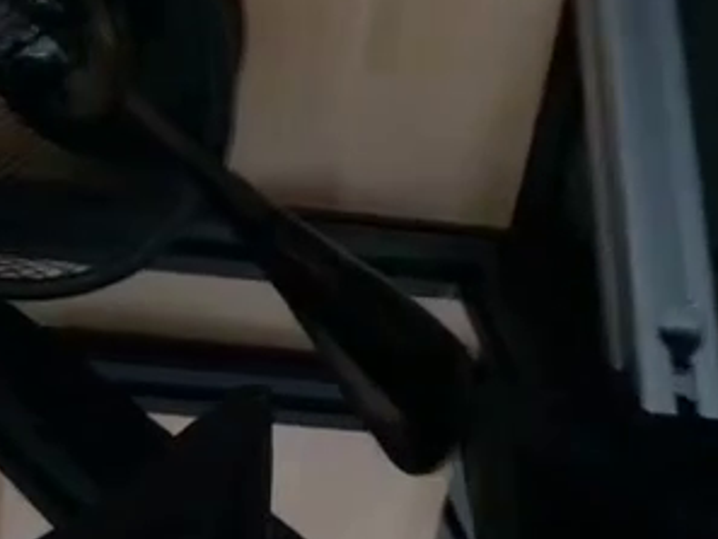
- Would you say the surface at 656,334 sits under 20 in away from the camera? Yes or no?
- yes
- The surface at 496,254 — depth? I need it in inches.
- It's 10.6 in away.
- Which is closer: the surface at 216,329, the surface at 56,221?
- The surface at 56,221 is closest.
